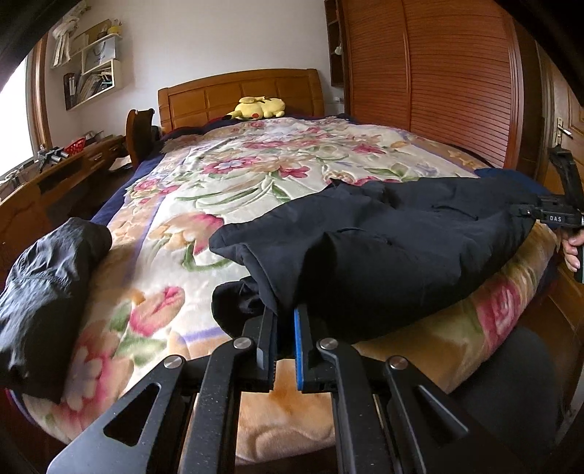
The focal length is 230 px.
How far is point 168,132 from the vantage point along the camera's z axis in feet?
4.968

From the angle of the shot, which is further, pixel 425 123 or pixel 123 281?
pixel 425 123

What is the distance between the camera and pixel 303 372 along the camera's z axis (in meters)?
0.065

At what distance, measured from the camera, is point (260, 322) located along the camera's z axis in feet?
0.308

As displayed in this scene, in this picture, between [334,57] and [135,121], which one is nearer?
[135,121]

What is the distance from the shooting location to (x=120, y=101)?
127.1cm

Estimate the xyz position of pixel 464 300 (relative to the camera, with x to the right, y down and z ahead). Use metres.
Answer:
(0.208, 0.064, 0.198)

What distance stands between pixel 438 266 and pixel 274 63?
2.151m

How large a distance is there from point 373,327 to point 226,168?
68.4 cm

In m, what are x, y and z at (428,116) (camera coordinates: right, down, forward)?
(0.763, -0.691, 0.888)

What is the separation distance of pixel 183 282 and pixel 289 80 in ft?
6.572

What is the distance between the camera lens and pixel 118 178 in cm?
108.9

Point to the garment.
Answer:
(383, 248)

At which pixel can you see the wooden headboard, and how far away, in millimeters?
[237,91], 1536 millimeters

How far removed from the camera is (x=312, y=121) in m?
1.521

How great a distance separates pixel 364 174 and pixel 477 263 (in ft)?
1.542

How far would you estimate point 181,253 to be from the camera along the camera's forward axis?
33.7 centimetres

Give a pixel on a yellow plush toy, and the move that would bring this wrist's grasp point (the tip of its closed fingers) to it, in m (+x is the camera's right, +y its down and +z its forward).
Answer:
[259,107], offset (-0.204, -1.083, 1.353)

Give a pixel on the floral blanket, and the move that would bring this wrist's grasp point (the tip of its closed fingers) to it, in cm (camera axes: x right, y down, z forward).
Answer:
[226, 175], offset (-17.6, -24.3, 50.1)

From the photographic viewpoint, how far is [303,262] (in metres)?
0.118

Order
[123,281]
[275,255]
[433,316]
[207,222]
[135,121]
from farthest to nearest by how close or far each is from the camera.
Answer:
[135,121] > [207,222] > [123,281] > [433,316] > [275,255]
